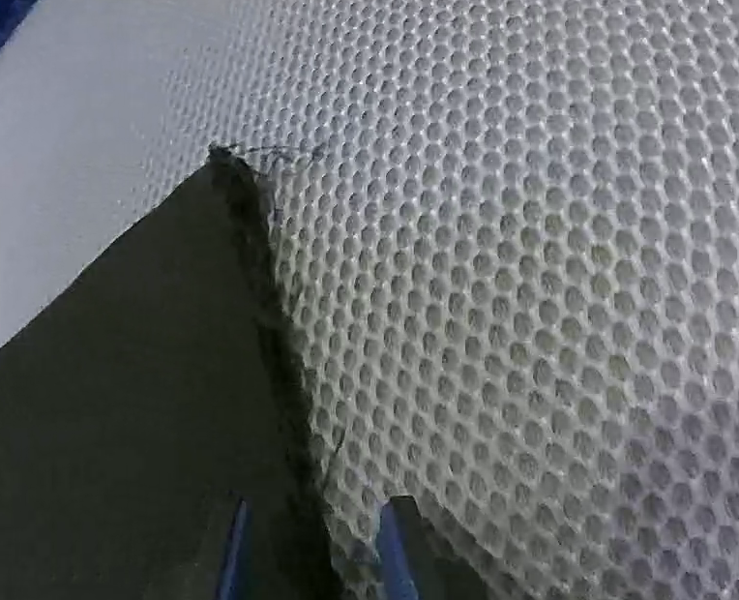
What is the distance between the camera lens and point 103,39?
0.310 m

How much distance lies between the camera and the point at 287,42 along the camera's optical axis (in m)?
0.225

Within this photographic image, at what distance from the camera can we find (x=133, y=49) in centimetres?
28.8

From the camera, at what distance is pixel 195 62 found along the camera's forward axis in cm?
25.5

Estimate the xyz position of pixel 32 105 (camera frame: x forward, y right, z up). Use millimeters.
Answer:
(347, -226, 140)

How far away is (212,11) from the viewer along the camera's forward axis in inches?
10.15

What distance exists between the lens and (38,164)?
32.5 cm

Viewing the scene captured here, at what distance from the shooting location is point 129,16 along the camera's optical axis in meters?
0.298

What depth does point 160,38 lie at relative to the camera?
0.908 ft

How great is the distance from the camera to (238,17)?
0.809 feet
